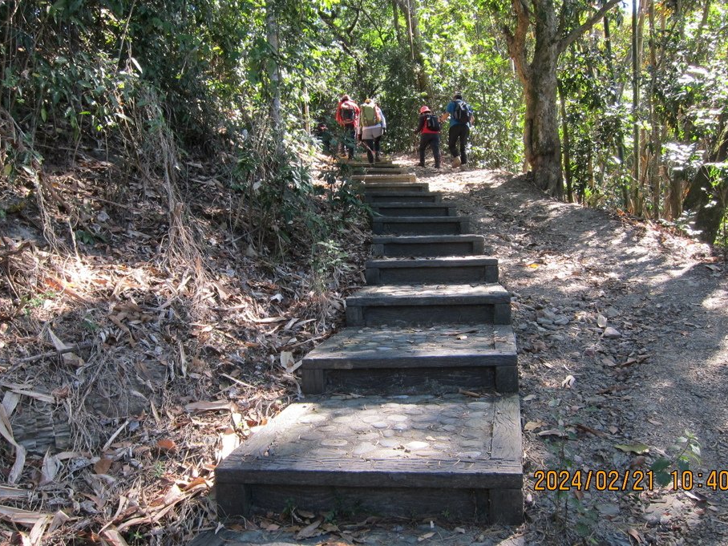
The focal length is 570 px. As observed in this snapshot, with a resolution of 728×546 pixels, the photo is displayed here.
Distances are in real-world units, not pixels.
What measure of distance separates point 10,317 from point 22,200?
41.1 inches

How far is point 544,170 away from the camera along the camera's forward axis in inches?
336

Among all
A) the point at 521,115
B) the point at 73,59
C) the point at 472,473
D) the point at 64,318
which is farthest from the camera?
the point at 521,115

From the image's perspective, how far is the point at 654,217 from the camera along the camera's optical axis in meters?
7.94

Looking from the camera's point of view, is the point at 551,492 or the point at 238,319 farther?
the point at 238,319

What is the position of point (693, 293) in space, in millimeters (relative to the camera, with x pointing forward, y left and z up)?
(4654, -2691, -164)

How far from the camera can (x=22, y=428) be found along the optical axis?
2703 millimetres

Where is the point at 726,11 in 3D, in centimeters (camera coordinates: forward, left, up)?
(946, -604, 435)

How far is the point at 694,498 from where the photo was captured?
2.53m

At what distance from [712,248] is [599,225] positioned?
1.21 meters

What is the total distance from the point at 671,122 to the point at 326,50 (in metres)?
4.47

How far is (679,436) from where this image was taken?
2926mm

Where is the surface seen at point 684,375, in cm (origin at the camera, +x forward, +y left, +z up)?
(349, -196, -63)

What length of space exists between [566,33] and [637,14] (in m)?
1.43

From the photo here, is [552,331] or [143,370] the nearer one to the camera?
[143,370]

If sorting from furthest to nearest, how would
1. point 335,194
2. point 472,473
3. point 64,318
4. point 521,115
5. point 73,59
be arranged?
point 521,115
point 335,194
point 73,59
point 64,318
point 472,473

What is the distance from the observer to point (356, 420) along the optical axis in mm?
3103

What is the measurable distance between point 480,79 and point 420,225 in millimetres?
10995

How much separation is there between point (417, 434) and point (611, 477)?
3.10ft

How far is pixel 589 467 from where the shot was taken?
2813 mm

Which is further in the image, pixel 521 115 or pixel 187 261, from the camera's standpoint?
pixel 521 115

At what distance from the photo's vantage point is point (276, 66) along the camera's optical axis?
180 inches

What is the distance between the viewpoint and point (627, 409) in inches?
129
